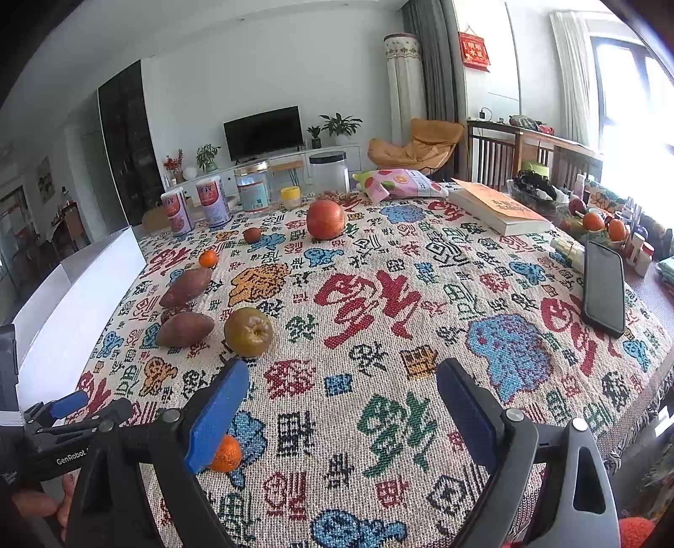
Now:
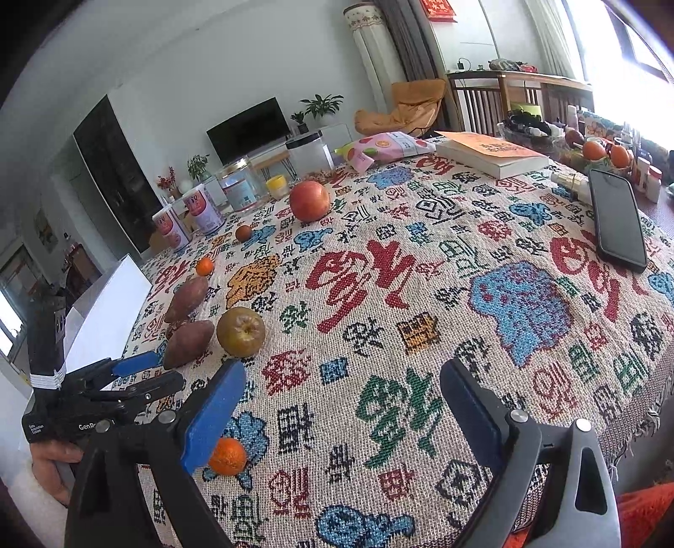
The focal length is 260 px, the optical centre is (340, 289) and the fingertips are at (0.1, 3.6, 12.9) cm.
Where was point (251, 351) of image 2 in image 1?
[256, 353]
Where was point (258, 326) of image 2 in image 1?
[268, 329]
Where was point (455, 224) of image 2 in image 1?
[459, 271]
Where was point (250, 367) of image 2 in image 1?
[251, 368]
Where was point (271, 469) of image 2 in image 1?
[267, 470]
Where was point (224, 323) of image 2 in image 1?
[237, 321]
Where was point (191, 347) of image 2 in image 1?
[188, 337]
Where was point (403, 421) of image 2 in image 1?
[401, 437]
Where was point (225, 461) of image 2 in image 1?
[222, 457]
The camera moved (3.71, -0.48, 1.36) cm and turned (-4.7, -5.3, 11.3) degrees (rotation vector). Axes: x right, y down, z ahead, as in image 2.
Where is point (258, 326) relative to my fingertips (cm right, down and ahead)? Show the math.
In image 1: (268, 329)
Lens distortion: small
With the camera's turn undone = (268, 329) rotated by (4.7, 5.3, -11.3) degrees = (301, 318)
Disparity in x = 301 - 258 = 43 px
Pixels from centre = 301 - 340 = -39 px
Depth = (focal length · move right - pixels from centre · move ahead) / disparity = (260 · 3.71 - (-39) · 1.36) / 43 = (964.6 - (-53.04)) / 43 = 1017.64 / 43 = 23.7 cm
Right of the camera ≈ -7.8 cm
Down from the camera ≈ 3.4 cm
From the fingertips = (right, down, depth) - fingertips = (-7.8, 3.4, 23.7) - (0.1, 3.6, 12.9) = (-7.9, -0.2, 10.8) cm
Is that point where the fingertips would close? no
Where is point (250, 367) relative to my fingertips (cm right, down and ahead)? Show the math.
In image 1: (251, 368)
Lens distortion: small
With the camera's turn undone = (251, 368) rotated by (4.7, 5.3, -11.3) degrees = (293, 356)
Disparity in x = 293 - 250 = 43 px
Pixels from centre = 293 - 340 = -47 px
Depth = (focal length · move right - pixels from centre · move ahead) / disparity = (260 · 3.71 - (-47) · 1.36) / 43 = (964.6 - (-63.92)) / 43 = 1028.52 / 43 = 23.9 cm
Right of the camera ≈ -9.0 cm
Down from the camera ≈ 7.8 cm
From the fingertips = (right, down, depth) - fingertips = (-9.0, 7.8, 23.9) - (0.1, 3.6, 12.9) = (-9.1, 4.2, 11.0) cm
Is that point where the fingertips would close? no
